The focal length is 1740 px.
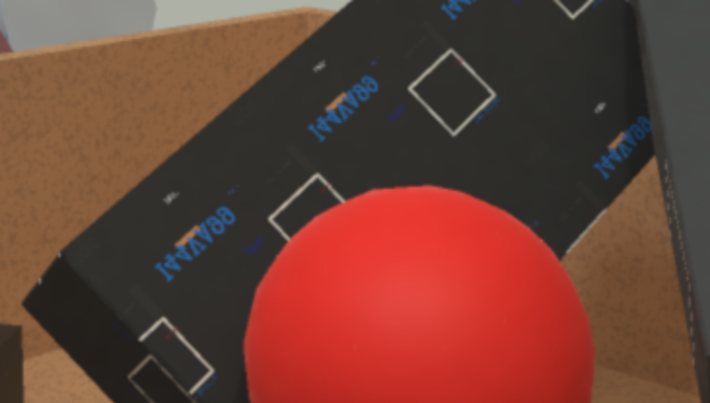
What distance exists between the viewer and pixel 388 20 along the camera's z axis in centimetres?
45.9

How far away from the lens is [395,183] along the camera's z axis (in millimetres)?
440

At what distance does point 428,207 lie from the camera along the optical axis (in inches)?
14.16

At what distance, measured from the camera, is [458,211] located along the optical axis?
36.0cm

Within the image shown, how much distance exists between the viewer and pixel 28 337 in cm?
65.6

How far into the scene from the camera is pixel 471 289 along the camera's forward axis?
345 mm
